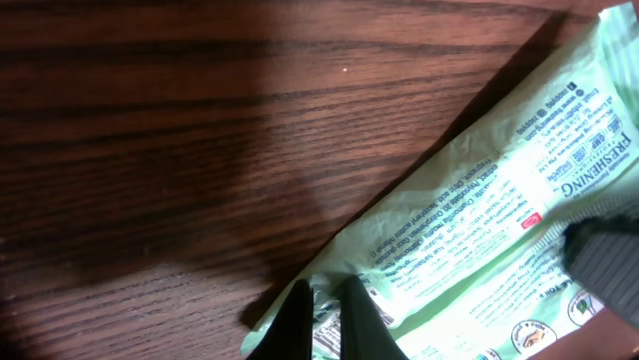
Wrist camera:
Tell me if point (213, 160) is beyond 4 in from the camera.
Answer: no
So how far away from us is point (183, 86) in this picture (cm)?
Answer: 6 cm
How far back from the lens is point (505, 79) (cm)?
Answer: 9 cm
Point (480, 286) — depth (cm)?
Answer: 10 cm
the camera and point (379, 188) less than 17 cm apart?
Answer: yes
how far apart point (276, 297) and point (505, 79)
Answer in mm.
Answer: 94 mm
